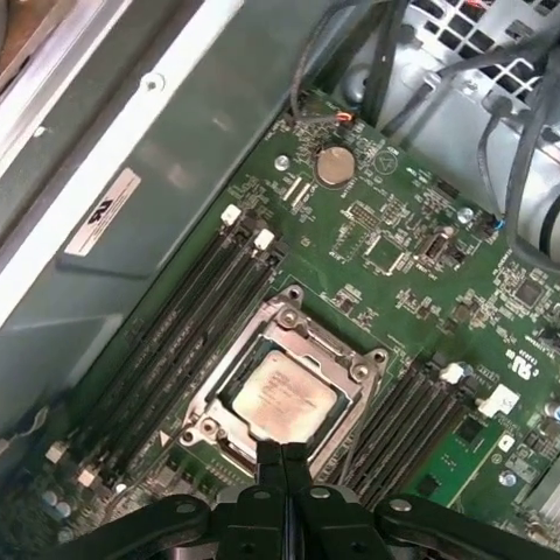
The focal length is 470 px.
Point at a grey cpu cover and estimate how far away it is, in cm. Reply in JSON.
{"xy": [331, 351], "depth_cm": 23.8}
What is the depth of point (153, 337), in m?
0.244
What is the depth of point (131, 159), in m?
0.100
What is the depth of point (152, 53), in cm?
9.7
